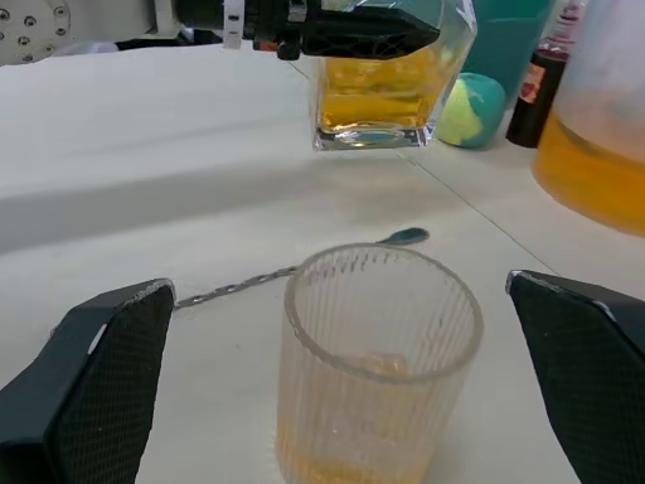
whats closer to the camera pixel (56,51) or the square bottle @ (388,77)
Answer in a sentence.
Out of pixel (56,51) and the square bottle @ (388,77), closest to the camera is pixel (56,51).
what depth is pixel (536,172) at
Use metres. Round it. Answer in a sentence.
The estimated depth of pixel (536,172) from the camera is 0.44m.
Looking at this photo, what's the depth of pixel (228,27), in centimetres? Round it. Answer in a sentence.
Pixel (228,27) has a depth from the camera of 27cm.
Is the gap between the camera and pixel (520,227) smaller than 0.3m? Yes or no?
no
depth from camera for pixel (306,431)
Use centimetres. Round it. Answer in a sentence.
Seen from the camera, pixel (306,431) lies at a depth of 18cm.
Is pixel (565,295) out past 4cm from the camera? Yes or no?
yes
